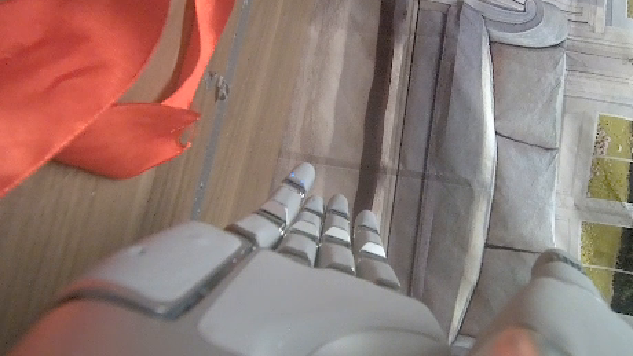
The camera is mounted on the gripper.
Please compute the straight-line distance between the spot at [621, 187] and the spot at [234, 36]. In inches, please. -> That's roughly 26.4 in.
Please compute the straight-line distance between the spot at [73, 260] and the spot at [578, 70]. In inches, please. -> That's roughly 29.9 in.
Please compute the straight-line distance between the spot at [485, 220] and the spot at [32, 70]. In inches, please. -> That's roughly 21.4 in.
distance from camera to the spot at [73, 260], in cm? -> Roughly 17.2 cm.
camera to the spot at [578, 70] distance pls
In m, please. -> I'd say 0.533 m.
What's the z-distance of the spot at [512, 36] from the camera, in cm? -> Somewhere near 53.9 cm.
